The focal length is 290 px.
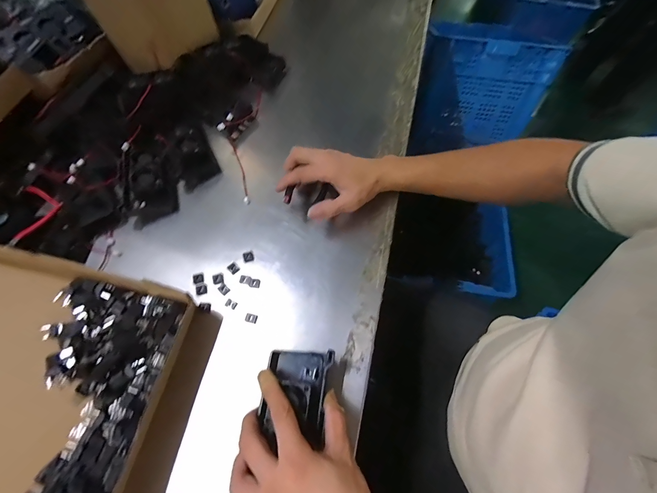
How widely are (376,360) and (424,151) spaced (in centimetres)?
89.4

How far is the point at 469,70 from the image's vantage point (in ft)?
3.082

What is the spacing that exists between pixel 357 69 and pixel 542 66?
574mm

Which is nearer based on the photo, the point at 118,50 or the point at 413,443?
the point at 413,443

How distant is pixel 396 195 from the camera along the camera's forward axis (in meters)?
0.418

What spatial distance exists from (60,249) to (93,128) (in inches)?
7.43

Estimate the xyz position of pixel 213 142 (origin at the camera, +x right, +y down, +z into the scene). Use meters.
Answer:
(-0.199, -0.180, 0.495)

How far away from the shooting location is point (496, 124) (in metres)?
1.053

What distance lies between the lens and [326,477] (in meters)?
0.226

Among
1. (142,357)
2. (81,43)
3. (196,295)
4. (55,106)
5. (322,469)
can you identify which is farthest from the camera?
(81,43)

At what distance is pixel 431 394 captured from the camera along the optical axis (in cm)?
51.5

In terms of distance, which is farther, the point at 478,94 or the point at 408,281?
the point at 478,94

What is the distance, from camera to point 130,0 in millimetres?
405

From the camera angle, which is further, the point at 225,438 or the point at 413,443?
the point at 413,443

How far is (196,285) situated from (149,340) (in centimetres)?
8.1

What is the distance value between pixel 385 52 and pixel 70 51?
789 millimetres

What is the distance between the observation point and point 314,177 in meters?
0.367

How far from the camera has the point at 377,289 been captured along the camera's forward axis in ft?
1.195

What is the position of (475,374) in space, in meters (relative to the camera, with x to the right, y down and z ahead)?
(0.208, 0.182, 0.407)

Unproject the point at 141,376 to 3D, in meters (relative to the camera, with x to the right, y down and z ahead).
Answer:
(-0.199, 0.138, 0.305)

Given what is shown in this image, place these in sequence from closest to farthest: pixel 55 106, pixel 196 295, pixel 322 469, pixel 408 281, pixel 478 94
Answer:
pixel 322 469 < pixel 196 295 < pixel 55 106 < pixel 408 281 < pixel 478 94

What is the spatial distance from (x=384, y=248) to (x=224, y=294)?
219 mm

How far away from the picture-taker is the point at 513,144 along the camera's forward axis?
0.357 m
